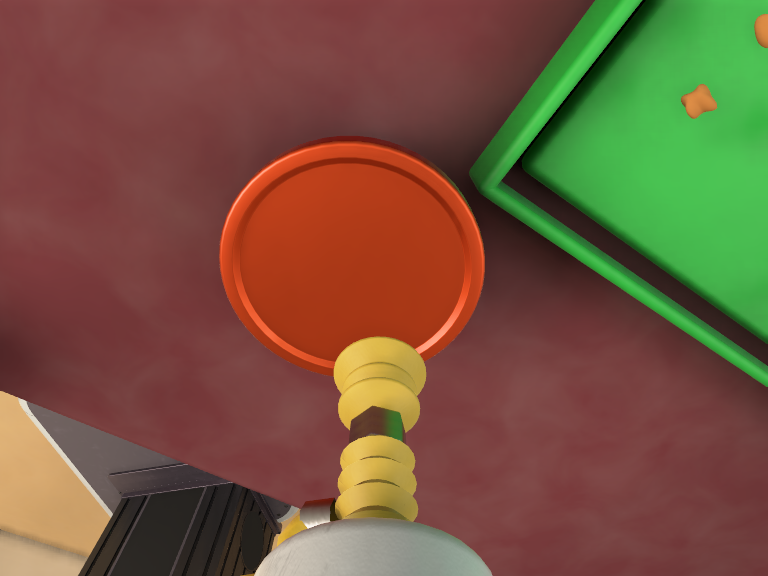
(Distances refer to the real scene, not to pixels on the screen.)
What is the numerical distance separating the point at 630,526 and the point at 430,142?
31.2 centimetres

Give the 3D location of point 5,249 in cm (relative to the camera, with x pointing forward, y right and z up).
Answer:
(22.4, -18.7, 1.9)

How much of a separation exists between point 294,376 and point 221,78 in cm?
15.7

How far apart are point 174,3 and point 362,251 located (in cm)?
12.1

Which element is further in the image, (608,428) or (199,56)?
(608,428)

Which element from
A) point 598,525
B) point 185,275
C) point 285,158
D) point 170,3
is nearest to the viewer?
point 285,158

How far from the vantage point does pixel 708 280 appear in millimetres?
213

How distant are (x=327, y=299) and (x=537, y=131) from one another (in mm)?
98

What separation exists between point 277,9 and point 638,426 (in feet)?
0.97

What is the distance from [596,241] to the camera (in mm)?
219

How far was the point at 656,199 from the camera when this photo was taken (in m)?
0.19

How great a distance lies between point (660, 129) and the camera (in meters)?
0.18

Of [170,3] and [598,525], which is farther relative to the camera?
[598,525]

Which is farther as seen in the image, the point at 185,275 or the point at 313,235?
the point at 185,275

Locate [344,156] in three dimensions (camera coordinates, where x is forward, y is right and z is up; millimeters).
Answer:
(141, -12, 41)

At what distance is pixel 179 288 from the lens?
0.23 m

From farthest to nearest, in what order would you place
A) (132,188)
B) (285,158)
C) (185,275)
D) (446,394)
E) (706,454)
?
1. (706,454)
2. (446,394)
3. (185,275)
4. (132,188)
5. (285,158)

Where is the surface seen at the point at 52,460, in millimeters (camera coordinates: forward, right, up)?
(1359, -991, -516)

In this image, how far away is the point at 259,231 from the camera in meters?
0.15

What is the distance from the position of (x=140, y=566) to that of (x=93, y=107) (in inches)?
38.09

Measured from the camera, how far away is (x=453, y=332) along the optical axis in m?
0.17

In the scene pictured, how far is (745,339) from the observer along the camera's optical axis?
24.7cm

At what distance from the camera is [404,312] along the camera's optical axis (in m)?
0.17
